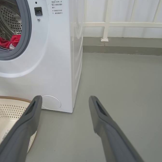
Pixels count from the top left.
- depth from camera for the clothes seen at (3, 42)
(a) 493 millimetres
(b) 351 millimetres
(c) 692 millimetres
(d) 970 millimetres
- a
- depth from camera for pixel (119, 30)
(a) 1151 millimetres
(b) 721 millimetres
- a
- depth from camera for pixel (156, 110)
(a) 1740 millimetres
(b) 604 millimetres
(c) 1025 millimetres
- b
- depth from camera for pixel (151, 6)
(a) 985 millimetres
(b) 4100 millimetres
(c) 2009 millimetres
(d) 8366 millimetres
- a
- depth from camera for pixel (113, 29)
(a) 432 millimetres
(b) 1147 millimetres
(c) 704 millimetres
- b
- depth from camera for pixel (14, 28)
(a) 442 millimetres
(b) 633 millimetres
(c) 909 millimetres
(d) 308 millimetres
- b
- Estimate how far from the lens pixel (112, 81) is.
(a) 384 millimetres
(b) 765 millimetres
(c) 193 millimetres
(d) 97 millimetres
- b
